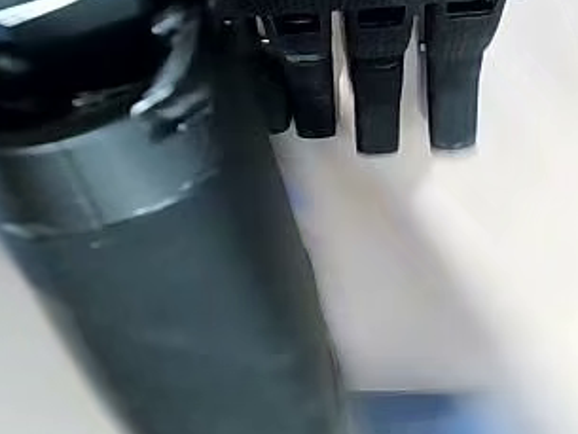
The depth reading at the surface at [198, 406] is 9 cm.
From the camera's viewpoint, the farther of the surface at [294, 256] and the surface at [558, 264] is the surface at [558, 264].
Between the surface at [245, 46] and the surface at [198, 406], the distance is 5 cm.
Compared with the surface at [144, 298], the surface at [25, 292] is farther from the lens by 9 cm.
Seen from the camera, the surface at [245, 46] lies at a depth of 7 cm.
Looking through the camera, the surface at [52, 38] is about 6 cm away.
